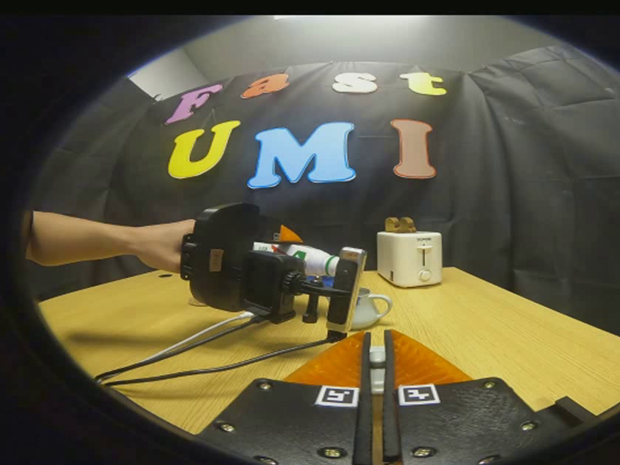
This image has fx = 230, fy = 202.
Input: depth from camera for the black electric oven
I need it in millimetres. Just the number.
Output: not found
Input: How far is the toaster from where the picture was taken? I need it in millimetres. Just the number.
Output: 500
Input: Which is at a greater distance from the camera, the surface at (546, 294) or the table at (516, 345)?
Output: surface at (546, 294)
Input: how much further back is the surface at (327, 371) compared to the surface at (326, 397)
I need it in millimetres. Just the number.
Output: 26
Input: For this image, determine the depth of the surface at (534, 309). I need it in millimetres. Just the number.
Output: 225
